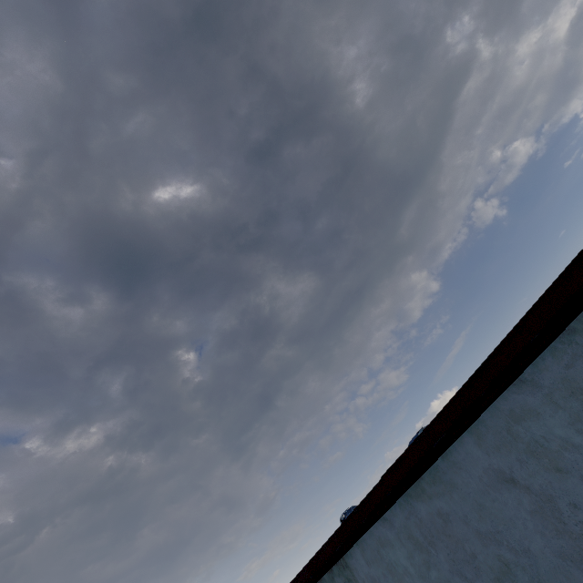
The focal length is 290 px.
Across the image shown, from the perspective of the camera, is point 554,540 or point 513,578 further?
point 513,578

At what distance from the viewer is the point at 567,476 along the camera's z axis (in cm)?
235

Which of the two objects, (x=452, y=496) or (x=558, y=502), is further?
(x=452, y=496)

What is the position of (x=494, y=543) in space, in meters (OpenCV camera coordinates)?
(1.91, 2.38, 2.75)

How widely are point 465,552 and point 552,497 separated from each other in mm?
1131

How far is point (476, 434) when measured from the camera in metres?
2.87

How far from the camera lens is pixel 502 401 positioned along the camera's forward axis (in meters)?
2.70

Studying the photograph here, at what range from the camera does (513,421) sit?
8.65 feet

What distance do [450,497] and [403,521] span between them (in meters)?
0.80

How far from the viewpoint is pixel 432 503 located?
3213 millimetres

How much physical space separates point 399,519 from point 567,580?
1.55 m

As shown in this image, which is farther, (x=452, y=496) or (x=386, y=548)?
(x=386, y=548)

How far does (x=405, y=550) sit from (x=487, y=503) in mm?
1344

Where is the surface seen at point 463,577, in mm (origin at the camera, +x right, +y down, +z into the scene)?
(1744, 2910, 2961)

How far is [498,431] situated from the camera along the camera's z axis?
107 inches

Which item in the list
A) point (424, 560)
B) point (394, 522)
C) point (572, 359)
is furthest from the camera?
point (394, 522)

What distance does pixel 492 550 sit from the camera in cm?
276

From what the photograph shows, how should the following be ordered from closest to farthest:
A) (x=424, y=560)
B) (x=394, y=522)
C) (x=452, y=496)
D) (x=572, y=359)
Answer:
1. (x=572, y=359)
2. (x=452, y=496)
3. (x=424, y=560)
4. (x=394, y=522)

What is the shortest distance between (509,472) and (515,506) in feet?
0.93

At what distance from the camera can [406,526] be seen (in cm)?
345

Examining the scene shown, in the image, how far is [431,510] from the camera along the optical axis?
10.6 feet

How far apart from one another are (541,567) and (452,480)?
2.66ft

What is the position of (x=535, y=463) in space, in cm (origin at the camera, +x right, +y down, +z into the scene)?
(210, 148, 251)
